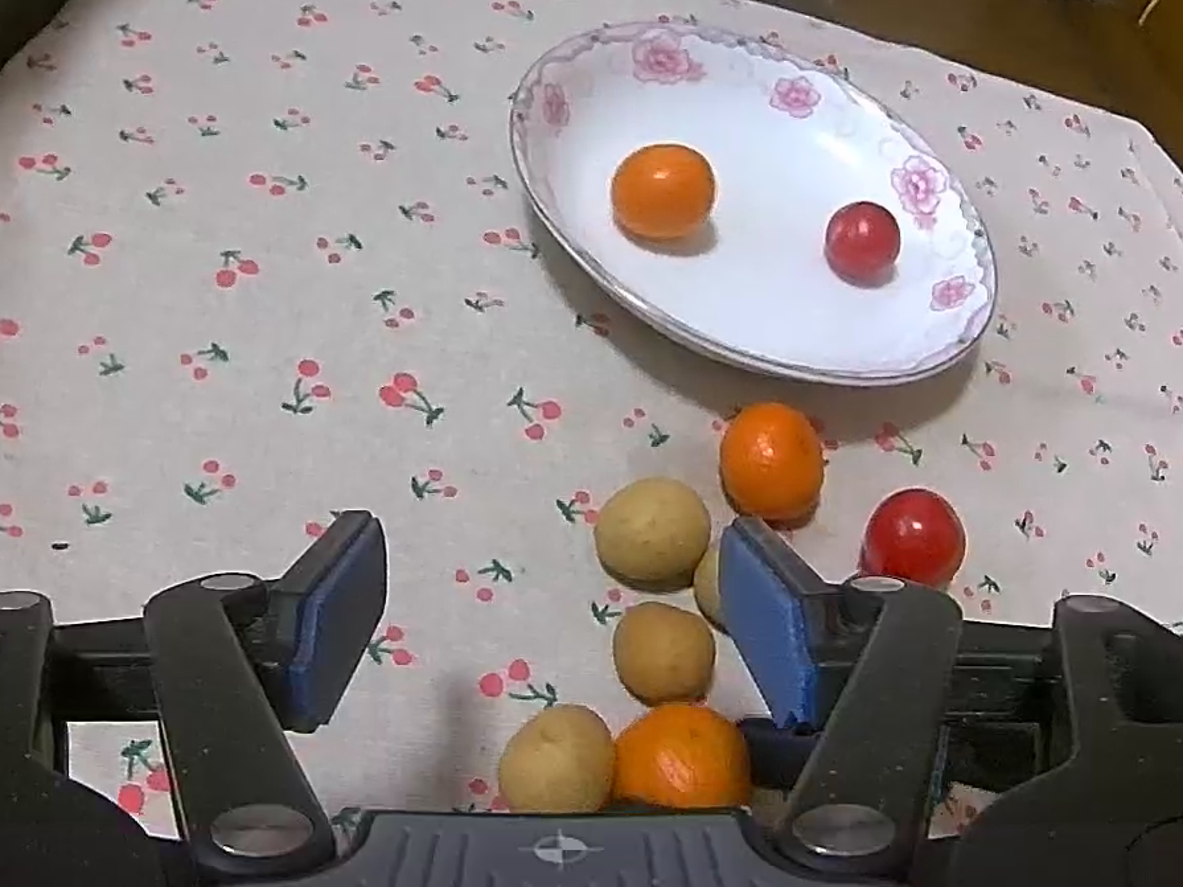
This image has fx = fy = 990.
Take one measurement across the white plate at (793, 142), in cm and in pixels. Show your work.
True size ≈ 18.3 cm
Edge pixels: (514, 97), (990, 314)
Apparent size = √((990 − 514)² + (314 − 97)²) = 523 px
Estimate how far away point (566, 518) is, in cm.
27.0
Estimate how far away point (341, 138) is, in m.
0.349
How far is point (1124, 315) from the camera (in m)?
0.403
